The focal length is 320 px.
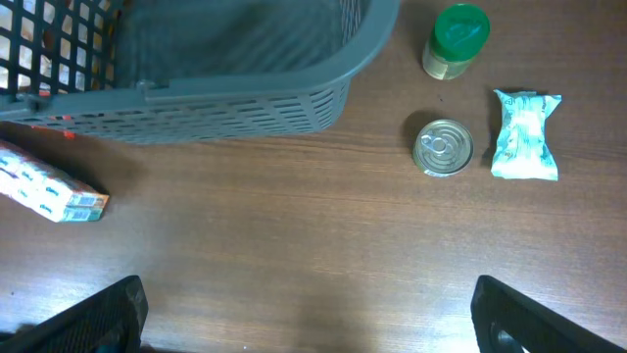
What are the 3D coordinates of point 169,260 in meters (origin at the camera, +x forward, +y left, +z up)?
(0.493, 0.219, -0.132)

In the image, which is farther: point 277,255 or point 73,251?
point 73,251

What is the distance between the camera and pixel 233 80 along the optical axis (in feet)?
0.697

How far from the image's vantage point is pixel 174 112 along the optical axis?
0.973ft

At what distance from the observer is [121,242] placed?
507 mm

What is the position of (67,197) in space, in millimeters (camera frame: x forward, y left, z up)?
(447, 346, -31)

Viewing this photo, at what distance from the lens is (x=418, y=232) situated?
0.450 metres

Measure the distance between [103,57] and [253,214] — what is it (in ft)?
1.079

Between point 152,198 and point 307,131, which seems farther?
point 152,198

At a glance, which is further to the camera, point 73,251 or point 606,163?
point 73,251

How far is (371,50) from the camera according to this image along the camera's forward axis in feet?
0.671

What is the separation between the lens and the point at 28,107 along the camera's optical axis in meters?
0.228

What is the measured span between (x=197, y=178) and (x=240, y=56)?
0.203 meters

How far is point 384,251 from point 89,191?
0.449 m

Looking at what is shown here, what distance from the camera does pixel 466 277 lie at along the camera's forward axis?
434 millimetres

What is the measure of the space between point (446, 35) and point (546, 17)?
0.200 m

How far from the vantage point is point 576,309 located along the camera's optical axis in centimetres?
41.2

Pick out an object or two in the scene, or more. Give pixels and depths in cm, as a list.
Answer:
- tin can [443,147]: 43.0 cm
- green-lidded jar [458,40]: 39.1 cm
- small white-green packet [526,134]: 41.8 cm
